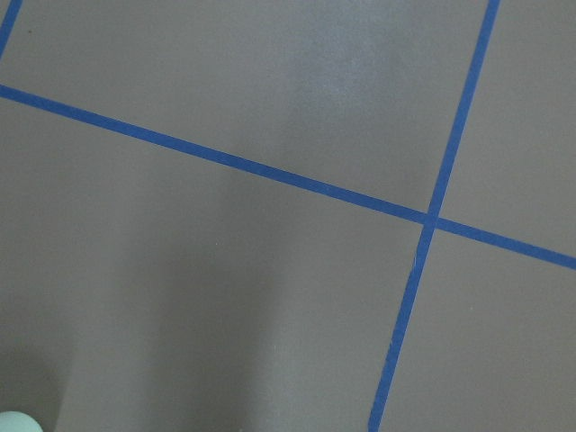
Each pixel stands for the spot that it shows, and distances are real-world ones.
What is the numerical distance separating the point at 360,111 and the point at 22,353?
368 mm

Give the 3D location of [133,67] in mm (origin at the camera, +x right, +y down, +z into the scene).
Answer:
(-140, -134, 376)

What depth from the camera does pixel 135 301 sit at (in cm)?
36.6

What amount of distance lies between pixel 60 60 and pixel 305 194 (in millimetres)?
254

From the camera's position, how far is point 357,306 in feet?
1.191

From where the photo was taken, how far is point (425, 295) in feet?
1.190

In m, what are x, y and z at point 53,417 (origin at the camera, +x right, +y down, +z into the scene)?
(-0.206, 0.178, 0.362)

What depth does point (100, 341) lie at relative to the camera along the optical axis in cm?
36.5

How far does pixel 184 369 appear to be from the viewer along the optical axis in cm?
36.3

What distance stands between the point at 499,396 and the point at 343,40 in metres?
0.341

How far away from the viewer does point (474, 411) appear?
1.170ft

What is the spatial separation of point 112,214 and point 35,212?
70 millimetres

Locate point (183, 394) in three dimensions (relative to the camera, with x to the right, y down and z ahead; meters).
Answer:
(-0.092, 0.157, 0.362)

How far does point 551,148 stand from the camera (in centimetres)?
36.7

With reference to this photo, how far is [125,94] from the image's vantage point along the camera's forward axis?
37.5cm

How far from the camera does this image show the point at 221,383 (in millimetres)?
362

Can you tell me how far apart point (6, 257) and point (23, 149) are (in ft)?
0.322

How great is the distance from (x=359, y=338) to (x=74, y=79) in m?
0.345
